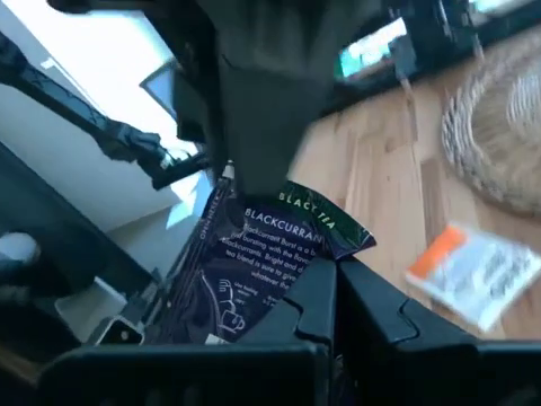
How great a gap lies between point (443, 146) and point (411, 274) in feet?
0.58

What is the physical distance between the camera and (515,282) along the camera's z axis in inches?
8.94

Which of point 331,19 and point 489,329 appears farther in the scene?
point 489,329

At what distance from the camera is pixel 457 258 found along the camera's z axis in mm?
266

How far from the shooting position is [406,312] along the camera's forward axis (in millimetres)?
66

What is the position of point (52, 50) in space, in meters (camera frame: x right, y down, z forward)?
(-1.414, -0.997, 2.509)

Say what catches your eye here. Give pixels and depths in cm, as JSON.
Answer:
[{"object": "dark sachet", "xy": [264, 265], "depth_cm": 11.1}]

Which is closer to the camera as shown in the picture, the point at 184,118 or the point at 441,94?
the point at 184,118

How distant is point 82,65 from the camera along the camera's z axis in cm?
256.6

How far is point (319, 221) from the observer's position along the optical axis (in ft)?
0.35

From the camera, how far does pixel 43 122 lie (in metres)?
2.73

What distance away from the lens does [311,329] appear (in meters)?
0.06

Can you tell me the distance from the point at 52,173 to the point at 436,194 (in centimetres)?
314.5

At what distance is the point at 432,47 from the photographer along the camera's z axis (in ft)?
1.69

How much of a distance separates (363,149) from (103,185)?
9.539 ft

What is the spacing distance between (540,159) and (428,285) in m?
0.15

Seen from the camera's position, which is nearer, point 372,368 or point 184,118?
point 372,368

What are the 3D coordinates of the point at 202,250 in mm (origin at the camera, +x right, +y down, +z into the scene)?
(-21, 15, 120)
